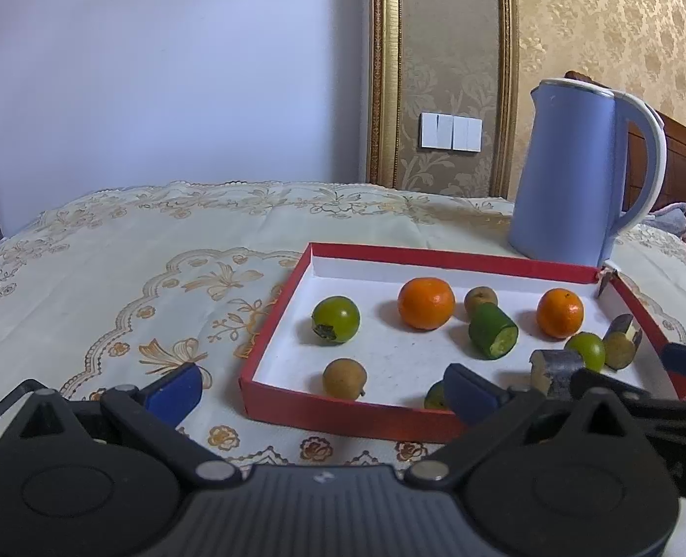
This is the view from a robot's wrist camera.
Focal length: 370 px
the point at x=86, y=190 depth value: 86.4cm
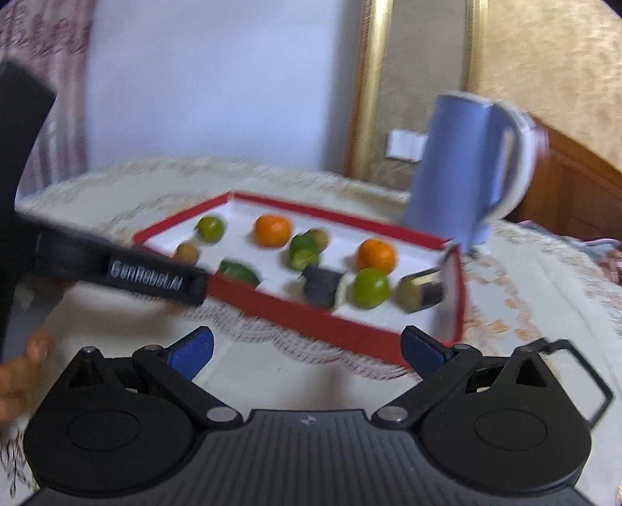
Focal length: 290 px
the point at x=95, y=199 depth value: 45.1cm
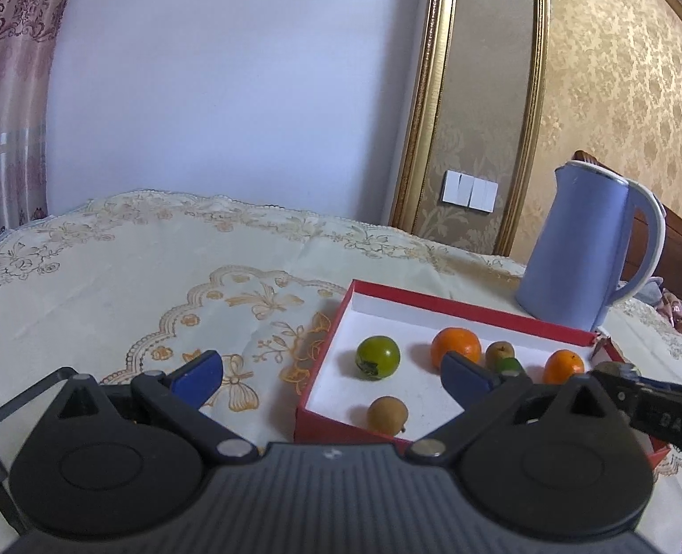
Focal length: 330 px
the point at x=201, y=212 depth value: 56.1cm
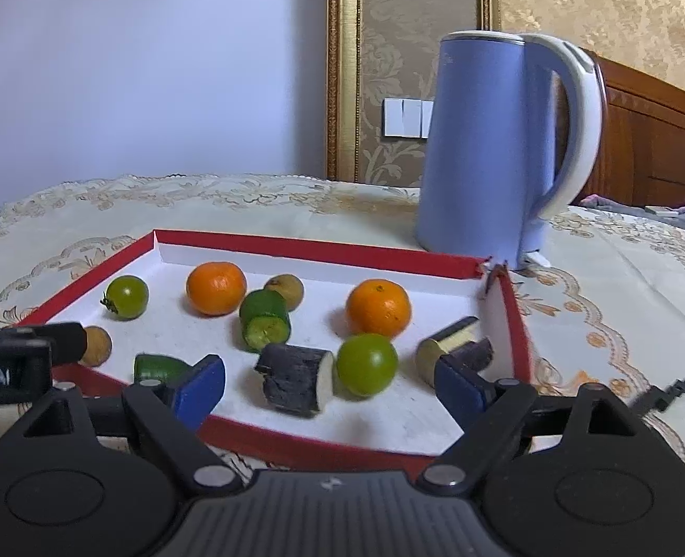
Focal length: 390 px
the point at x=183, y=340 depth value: 25.7cm
